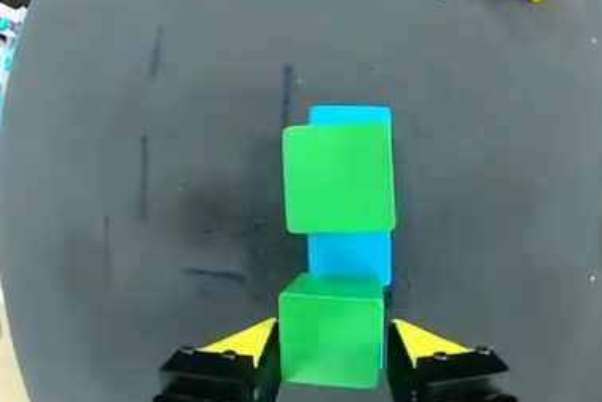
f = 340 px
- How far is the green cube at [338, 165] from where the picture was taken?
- About 0.089 metres
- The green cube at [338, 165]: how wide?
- About 0.029 metres
